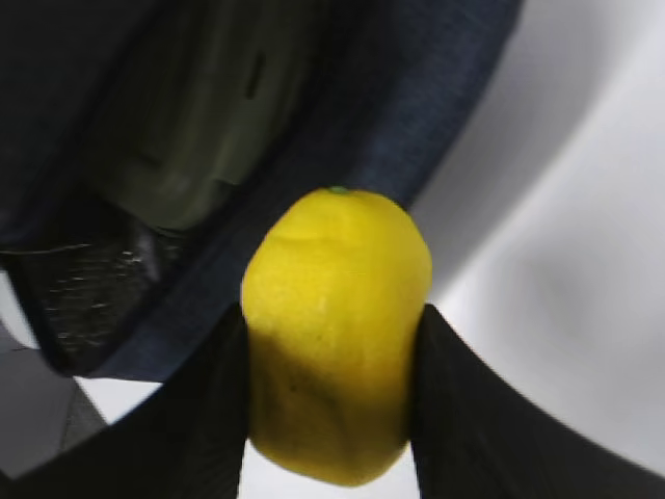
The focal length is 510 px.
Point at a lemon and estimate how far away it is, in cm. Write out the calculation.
Position in the image: (338, 280)
Endpoints: (308, 475), (350, 191)
Size in pixels = √((350 − 308)² + (475 − 191)²) = 287 px
Physical size ≈ 5.7 cm
Depth = focal length × physical size / size in pixels = 510 × 5.7 / 287 = 10.1 cm
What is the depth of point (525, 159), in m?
0.213
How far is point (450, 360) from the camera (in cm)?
9.0
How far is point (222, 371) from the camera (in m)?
0.086
